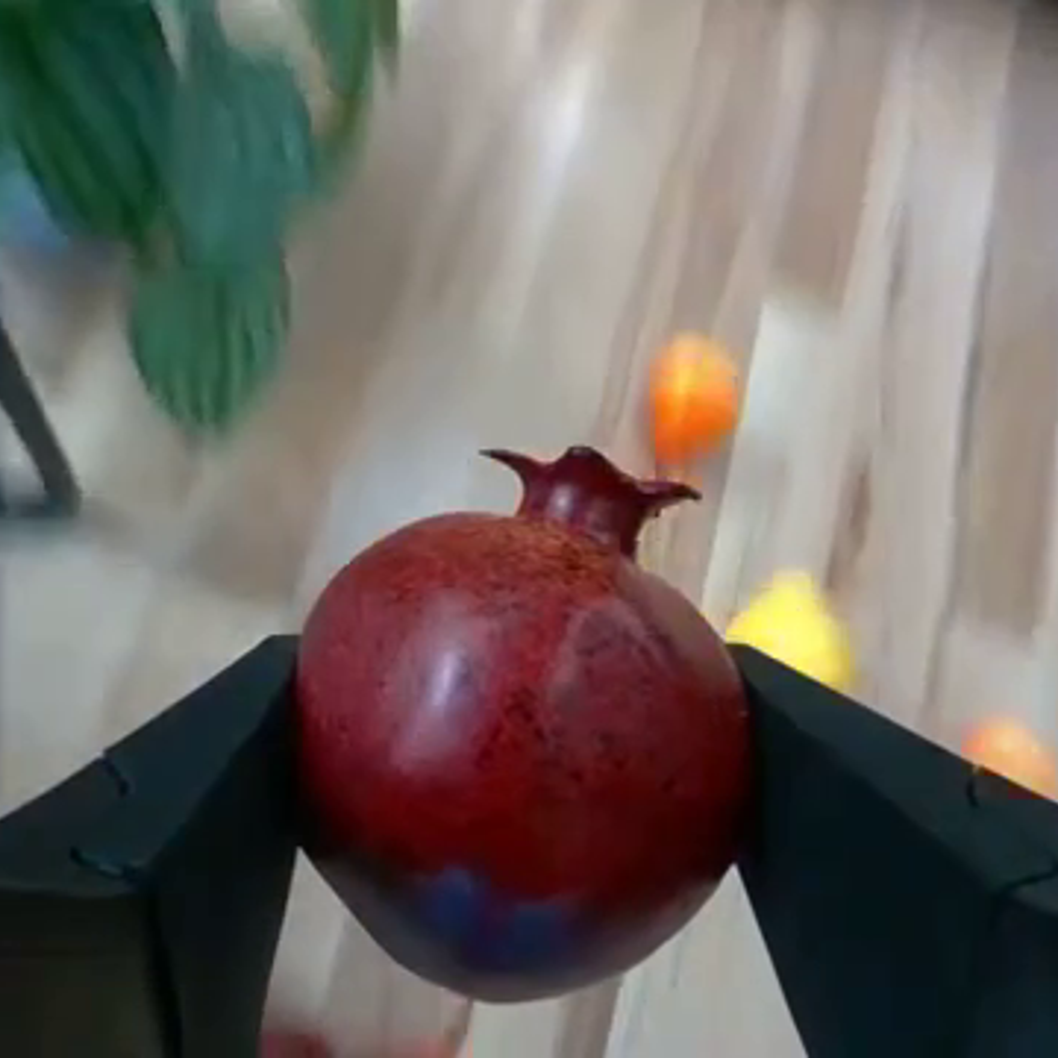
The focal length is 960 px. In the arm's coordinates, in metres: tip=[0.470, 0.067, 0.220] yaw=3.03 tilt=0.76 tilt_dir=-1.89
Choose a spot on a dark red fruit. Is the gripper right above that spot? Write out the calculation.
Dark red fruit: at (527, 733)
Going straight down, the gripper lands at: (514, 703)
Error right in the picture ≈ -0.007 m
Error up in the picture ≈ -0.010 m
Picture right, in the arm's axes = (cos(yaw), sin(yaw)) = (cos(3.03), sin(3.03)) = (-0.994, 0.111)
Picture up, in the arm's axes = (-sin(yaw), cos(yaw)) = (-0.111, -0.994)
Move = error right * picture right + error up * picture up = -0.007 * (-0.994, 0.111) + (-0.010) * (-0.111, -0.994) = (0.008, 0.009) m
Goal = tip + move = (0.470, 0.067) + (0.008, 0.009) = (0.478, 0.076) m
Distance to move = sqrt(0.008^2 + 0.009^2) = 0.012 m
Lined up (within 0.02 m)? 0.012 < 0.02, so yes
